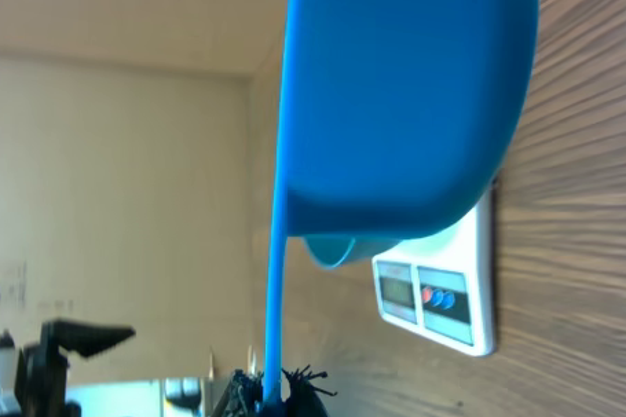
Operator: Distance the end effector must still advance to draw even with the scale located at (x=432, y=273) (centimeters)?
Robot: 24.6
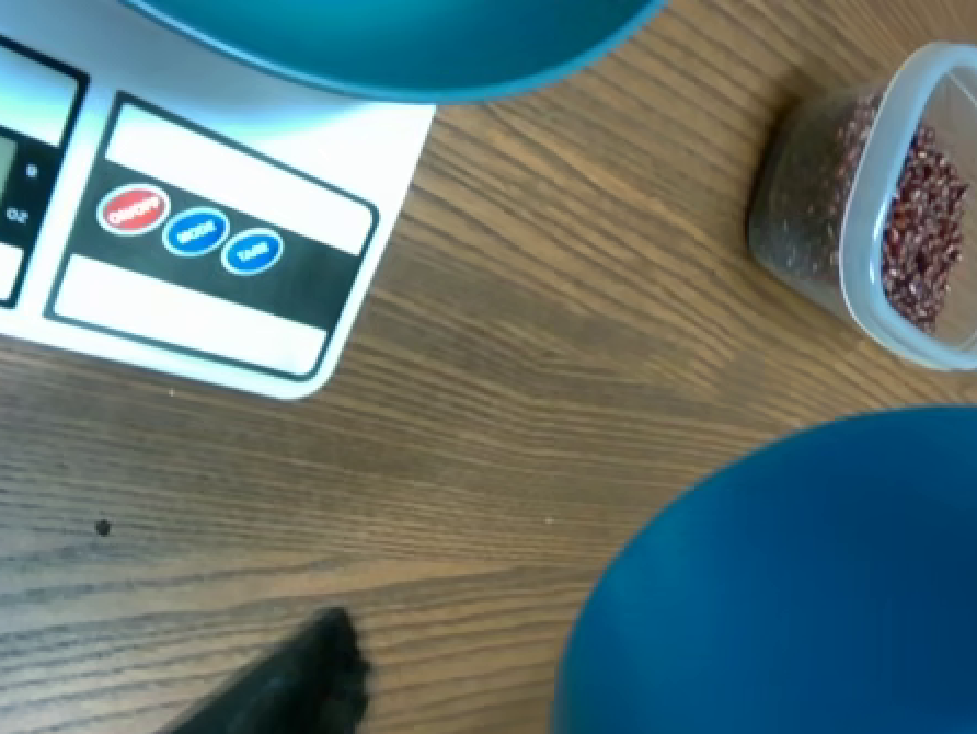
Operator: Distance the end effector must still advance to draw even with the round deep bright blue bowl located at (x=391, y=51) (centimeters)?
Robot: 8.9
